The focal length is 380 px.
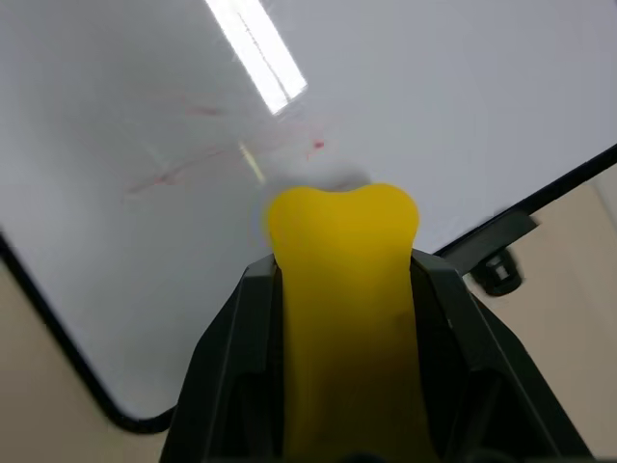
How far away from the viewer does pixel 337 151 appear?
0.373 ft

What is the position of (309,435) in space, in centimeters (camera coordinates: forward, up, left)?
(7.0, -3.8, -0.1)

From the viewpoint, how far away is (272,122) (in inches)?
4.35

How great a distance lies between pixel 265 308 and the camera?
0.071 m

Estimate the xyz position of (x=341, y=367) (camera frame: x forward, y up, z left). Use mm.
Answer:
(74, -27, -7)

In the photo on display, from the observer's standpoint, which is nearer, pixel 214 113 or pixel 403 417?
pixel 403 417

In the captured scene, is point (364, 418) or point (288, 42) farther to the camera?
point (288, 42)

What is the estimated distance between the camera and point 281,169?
0.113 m

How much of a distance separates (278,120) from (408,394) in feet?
0.259

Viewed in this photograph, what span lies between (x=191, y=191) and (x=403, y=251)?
61mm

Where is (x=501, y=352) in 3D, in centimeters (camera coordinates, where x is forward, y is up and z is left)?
(6.3, -2.0, -3.3)

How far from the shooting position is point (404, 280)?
83mm

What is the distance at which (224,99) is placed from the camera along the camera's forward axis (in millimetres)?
108

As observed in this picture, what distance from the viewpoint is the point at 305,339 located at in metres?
0.077

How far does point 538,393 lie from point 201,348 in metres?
0.054

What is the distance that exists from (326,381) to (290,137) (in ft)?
0.226

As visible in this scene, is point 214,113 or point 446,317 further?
point 214,113

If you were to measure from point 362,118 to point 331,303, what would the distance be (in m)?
0.061

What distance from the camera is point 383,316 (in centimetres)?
7.8

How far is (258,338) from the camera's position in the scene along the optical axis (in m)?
0.065
